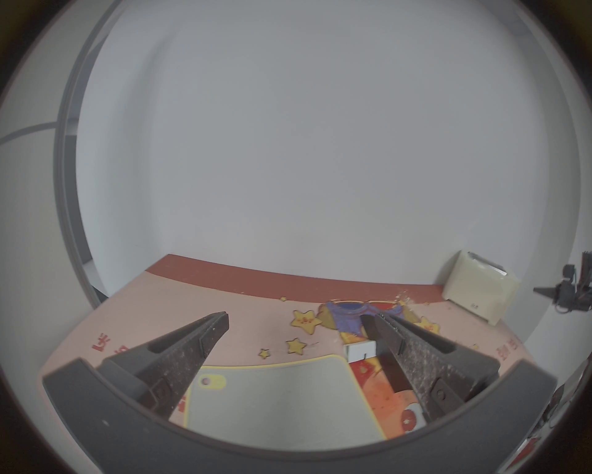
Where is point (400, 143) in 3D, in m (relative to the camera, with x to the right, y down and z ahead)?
(0.263, -0.241, 0.333)

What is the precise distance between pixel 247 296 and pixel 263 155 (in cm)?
35.0

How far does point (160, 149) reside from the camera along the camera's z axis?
1.181 ft

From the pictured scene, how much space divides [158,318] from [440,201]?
2.565 ft

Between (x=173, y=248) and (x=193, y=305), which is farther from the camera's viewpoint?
(x=173, y=248)

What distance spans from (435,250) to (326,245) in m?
0.375

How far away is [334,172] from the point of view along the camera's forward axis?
373mm

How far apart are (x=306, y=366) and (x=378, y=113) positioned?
564mm

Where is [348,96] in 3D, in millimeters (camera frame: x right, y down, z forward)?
(125, -344, 301)

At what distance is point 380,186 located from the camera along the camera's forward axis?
0.377 m

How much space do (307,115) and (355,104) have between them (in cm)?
12.3

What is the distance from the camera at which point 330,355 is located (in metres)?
0.247

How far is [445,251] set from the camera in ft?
1.399

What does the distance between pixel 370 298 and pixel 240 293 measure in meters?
0.346

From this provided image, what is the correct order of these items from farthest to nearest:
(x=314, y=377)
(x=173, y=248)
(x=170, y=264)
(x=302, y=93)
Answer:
(x=173, y=248) > (x=170, y=264) > (x=302, y=93) > (x=314, y=377)

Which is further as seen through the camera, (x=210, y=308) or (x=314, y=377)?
(x=210, y=308)

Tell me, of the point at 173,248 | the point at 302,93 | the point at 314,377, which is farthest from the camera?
the point at 173,248

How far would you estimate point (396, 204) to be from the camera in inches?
15.33

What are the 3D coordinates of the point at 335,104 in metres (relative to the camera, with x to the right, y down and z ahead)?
(0.092, -0.320, 0.312)

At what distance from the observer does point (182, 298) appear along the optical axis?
32.2 cm

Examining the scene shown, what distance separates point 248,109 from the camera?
12.76 inches

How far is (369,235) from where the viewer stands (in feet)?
1.390

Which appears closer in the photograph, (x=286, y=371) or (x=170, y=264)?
(x=286, y=371)
